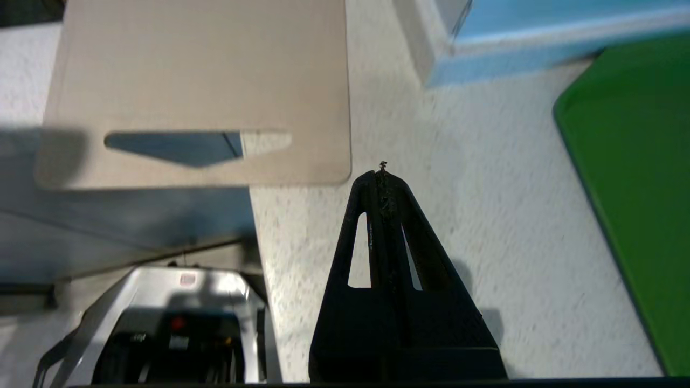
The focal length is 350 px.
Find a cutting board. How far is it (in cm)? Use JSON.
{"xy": [205, 76], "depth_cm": 30.2}
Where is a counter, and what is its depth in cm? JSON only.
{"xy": [474, 215], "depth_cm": 29.3}
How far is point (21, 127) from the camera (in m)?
0.279
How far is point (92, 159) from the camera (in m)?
0.275
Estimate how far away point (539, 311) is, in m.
0.273
